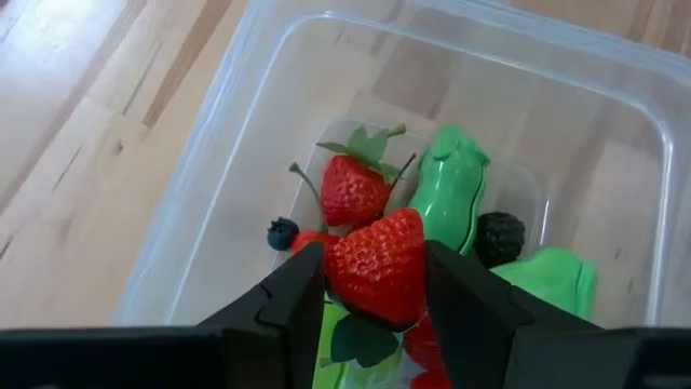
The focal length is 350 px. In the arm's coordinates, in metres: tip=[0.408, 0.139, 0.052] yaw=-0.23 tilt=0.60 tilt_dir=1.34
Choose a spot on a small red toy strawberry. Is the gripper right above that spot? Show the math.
Small red toy strawberry: at (358, 177)
Going straight down, the gripper lands at: (380, 258)
Error right in the picture ~ -0.006 m
Error up in the picture ~ 0.037 m
Picture right, in the arm's axes = (cos(yaw), sin(yaw)) = (cos(-0.23), sin(-0.23)) = (0.974, -0.228)
Picture up, in the arm's axes = (-sin(yaw), cos(yaw)) = (0.228, 0.974)
Move = error right * picture right + error up * picture up = -0.006 * (0.974, -0.228) + 0.037 * (0.228, 0.974) = (0.003, 0.037) m
Target = tip + move = (0.408, 0.139) + (0.003, 0.037) = (0.411, 0.176) m
Distance to move = sqrt(0.003**2 + 0.037**2) = 0.037 m
Lined up (within 0.02 m)? 0.037 >= 0.02, so no
